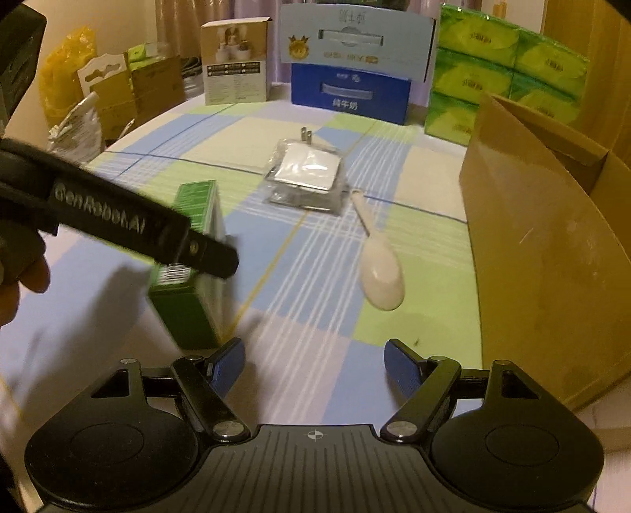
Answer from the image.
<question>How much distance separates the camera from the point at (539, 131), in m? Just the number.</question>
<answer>0.237</answer>
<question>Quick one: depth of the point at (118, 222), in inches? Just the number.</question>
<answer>3.3</answer>
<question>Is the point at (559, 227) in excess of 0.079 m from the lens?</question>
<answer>yes</answer>
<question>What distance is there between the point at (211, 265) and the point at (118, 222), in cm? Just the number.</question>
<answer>4.9</answer>
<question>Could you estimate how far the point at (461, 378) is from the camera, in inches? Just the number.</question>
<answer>3.3</answer>
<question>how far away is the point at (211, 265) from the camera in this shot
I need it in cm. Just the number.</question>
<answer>12.5</answer>
